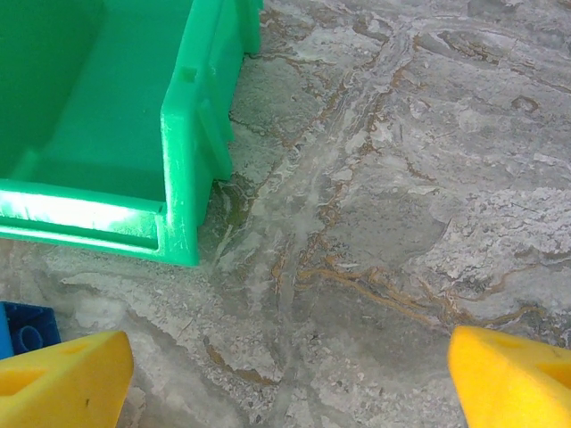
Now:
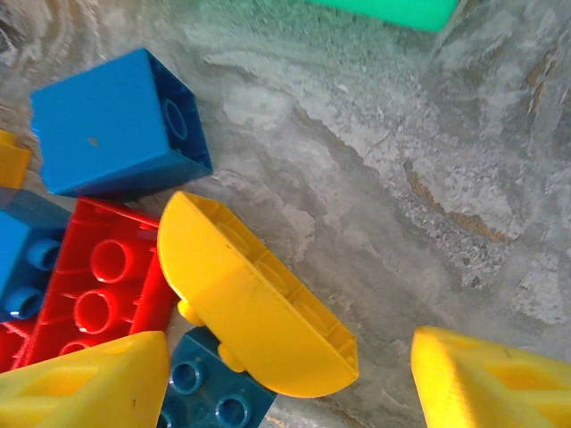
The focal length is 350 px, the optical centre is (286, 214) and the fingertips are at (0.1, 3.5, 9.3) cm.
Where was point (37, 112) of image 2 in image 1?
out of view
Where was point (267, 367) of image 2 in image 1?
out of view
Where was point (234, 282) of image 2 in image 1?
out of view
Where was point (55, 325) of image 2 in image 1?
out of view
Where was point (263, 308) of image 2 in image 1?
out of view
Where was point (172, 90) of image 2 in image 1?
[30, 315]
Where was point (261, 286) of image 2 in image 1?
out of view
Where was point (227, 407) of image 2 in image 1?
out of view
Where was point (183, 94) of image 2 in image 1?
[41, 313]
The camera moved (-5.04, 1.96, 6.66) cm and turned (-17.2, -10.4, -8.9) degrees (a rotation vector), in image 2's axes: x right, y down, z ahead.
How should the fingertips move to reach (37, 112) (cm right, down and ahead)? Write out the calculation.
Same point in image 1: out of view, so can't triangulate
Depth by eye: about 10.0 cm
Right of the camera = (x - centre x) * depth / focal length = (37 - 286) * 10.0 / 350 = -7.1 cm
Down from the camera = (y - centre y) * depth / focal length = (112 - 214) * 10.0 / 350 = -2.9 cm
From the fingertips = (right, down, depth) - fingertips = (-7.1, -2.9, 10.0) - (0.1, 3.5, 9.3) = (-7.2, -6.4, 0.7) cm
Between the fingers? no
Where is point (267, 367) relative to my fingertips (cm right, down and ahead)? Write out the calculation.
Same point in image 1: out of view, so can't triangulate
Depth by eye: about 8.9 cm
Right of the camera = (x - centre x) * depth / focal length = (267 - 286) * 8.9 / 350 = -0.5 cm
Down from the camera = (y - centre y) * depth / focal length = (367 - 214) * 8.9 / 350 = 3.9 cm
From the fingertips = (right, down, depth) - fingertips = (-0.5, 3.9, 8.9) - (0.1, 3.5, 9.3) = (-0.6, 0.4, -0.4) cm
Between the fingers? yes
